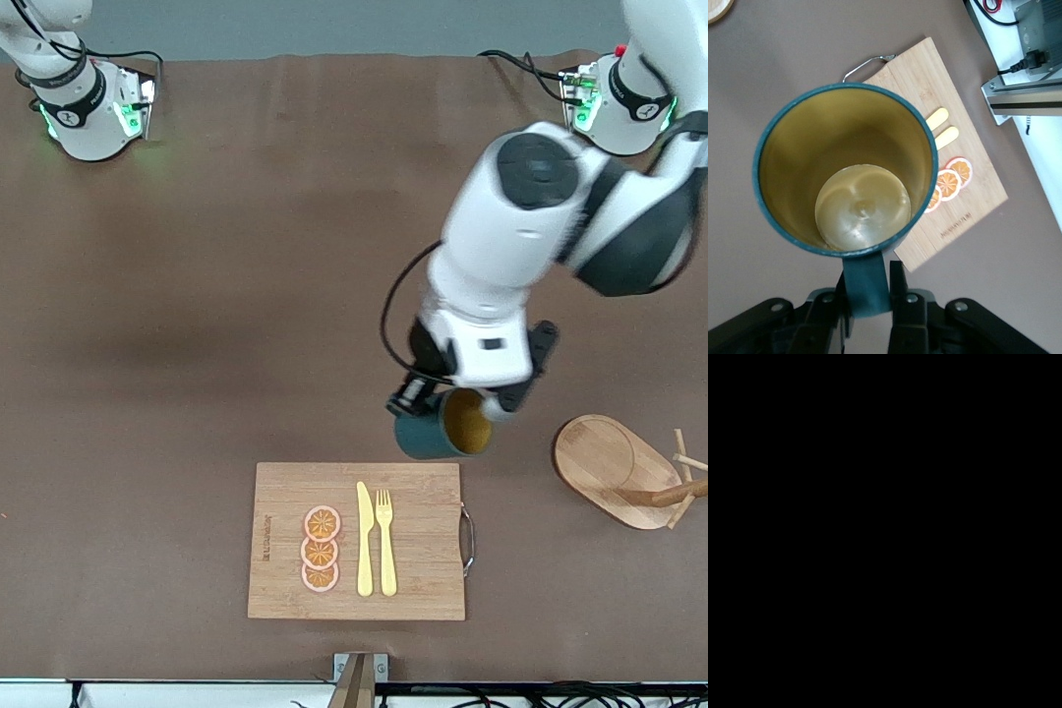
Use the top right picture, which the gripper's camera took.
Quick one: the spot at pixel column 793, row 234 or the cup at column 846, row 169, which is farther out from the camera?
The cup at column 846, row 169.
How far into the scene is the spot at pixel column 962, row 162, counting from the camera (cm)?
50 cm.
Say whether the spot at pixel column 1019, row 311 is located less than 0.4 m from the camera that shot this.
No.
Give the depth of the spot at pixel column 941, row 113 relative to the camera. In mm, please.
468 mm.
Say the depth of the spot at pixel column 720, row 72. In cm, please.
39 cm.
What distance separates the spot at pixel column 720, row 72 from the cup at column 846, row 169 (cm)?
33 cm.
